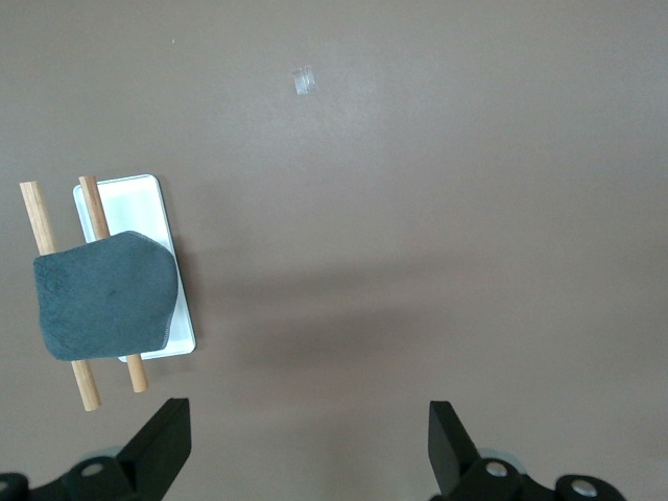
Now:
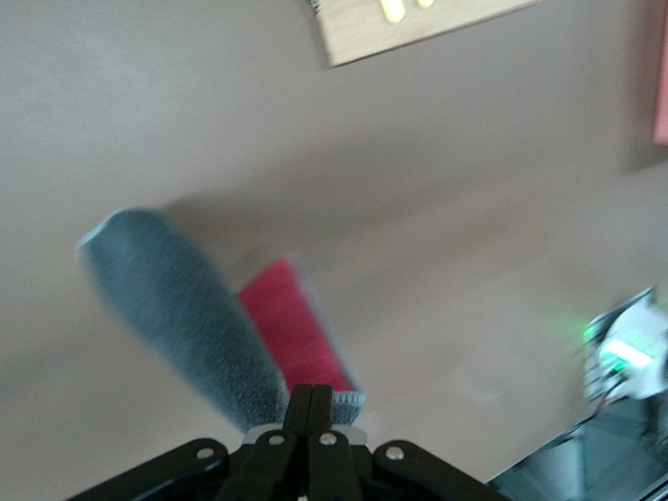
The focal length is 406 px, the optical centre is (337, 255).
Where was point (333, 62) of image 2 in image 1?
out of view
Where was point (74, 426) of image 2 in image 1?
[380, 354]
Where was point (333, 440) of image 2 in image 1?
on the gripper
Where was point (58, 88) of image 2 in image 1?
[485, 56]
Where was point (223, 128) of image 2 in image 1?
[602, 114]
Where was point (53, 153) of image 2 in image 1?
[461, 108]
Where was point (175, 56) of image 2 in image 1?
[583, 43]
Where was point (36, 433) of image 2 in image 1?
[352, 348]
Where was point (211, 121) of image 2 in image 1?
[593, 105]
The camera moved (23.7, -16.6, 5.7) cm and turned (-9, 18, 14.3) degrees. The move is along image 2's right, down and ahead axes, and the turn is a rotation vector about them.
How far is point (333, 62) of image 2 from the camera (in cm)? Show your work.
Match in image 1: out of view, so can't triangulate
Estimated depth ≈ 49.1 cm
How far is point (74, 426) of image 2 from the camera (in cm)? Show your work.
Match in image 1: (380, 354)
Lens distortion: small
Without the rotation = (380, 354) rotated by (9, -18, -14.3) degrees = (268, 292)
Shift in x = 268 − 74 = 194 px
Pixels from centre = 268 − 337 = -69 px
Depth = (focal length × move right − pixels from centre × move ahead) ÷ shift = (406 × 23.7 − (-69) × 5.7) ÷ 194 = (9622.2 − (-393.3)) ÷ 194 = 10015.5 ÷ 194 = 51.6 cm
